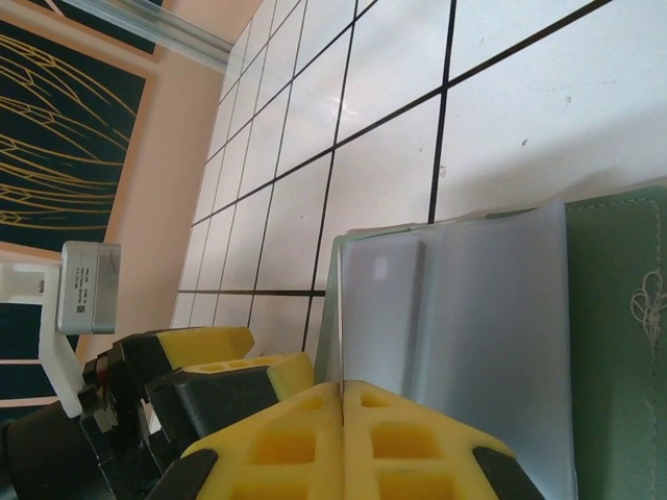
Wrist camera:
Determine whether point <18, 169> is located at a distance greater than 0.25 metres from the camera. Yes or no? Yes.
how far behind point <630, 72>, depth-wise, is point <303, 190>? Approx. 0.183 metres.
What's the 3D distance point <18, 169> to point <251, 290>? Approx. 0.462 metres.
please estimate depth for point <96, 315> Approx. 0.185 metres.
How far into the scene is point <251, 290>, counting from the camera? Approx. 0.353 metres.
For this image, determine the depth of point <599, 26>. Approx. 0.136 metres.
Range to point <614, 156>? Approx. 0.122 metres.
